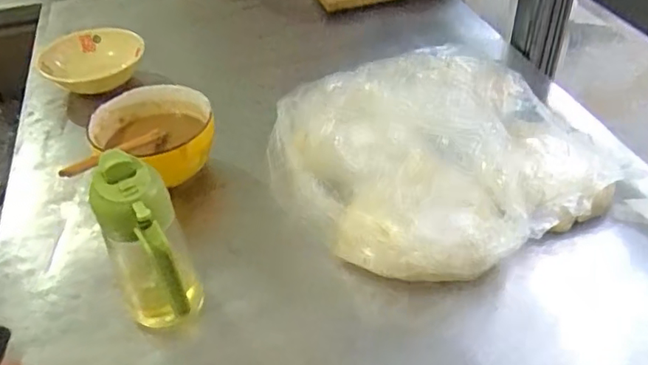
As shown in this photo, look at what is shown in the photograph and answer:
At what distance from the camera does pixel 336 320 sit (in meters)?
0.575

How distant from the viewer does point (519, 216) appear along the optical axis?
602mm

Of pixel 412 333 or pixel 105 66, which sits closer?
pixel 412 333

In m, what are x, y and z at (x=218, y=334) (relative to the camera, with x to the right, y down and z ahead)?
(-0.103, 0.149, 0.564)

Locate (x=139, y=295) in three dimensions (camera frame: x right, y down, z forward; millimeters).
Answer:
(-184, 112, 573)

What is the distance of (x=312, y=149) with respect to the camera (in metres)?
0.695

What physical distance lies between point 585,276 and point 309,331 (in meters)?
0.304

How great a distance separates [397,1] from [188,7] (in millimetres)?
420

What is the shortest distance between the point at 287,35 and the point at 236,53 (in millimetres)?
145

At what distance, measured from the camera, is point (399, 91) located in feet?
2.277

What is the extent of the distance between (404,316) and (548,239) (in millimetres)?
207

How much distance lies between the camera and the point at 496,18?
113.0cm

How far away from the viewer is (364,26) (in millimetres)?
1046

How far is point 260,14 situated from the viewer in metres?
1.103

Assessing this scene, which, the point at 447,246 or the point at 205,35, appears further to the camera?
the point at 205,35

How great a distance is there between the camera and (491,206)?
60.4 cm

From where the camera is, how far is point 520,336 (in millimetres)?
558

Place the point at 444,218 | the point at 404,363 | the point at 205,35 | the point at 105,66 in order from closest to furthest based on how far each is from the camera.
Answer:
1. the point at 404,363
2. the point at 444,218
3. the point at 105,66
4. the point at 205,35

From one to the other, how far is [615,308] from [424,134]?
26.7cm

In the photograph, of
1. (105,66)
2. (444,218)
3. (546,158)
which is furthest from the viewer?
(105,66)

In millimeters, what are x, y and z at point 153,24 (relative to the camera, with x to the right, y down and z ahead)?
(-335, -310, 1123)

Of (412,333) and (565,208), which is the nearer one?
(412,333)
